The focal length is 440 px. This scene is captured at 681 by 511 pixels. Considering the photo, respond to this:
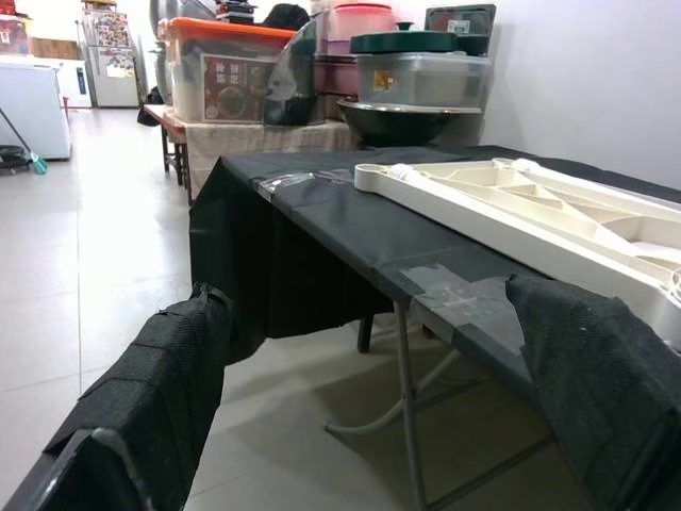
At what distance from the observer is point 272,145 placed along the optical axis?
1.396 meters

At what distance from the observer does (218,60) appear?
1.261m

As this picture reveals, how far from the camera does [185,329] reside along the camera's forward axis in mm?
81

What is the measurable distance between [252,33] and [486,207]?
3.388 feet

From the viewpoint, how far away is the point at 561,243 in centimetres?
47.1

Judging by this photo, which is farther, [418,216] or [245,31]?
[245,31]

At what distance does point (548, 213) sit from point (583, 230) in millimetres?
58

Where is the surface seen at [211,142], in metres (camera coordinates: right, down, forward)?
(-0.415, -0.337, 1.302)

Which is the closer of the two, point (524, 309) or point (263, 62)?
point (524, 309)

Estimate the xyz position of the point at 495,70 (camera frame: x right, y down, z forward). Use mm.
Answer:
(424, -531, 1255)

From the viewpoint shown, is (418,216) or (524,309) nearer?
(524,309)

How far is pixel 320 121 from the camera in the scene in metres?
1.505

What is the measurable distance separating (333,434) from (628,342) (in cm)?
113.9

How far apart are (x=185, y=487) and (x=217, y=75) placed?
4.511 ft

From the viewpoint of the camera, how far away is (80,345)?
135.7cm

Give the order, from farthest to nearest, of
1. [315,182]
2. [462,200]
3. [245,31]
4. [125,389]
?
[245,31] > [315,182] > [462,200] > [125,389]

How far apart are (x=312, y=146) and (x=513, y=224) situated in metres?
1.046

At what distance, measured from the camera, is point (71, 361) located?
4.208 ft

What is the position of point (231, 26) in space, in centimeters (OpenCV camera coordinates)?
(-33.6, -65.2, 123.4)

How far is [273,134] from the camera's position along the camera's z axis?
1.385 metres

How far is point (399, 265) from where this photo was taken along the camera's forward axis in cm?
47.7

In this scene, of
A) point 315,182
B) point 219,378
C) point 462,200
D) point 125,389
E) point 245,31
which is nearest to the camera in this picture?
point 125,389

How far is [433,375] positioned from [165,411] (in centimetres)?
81.0
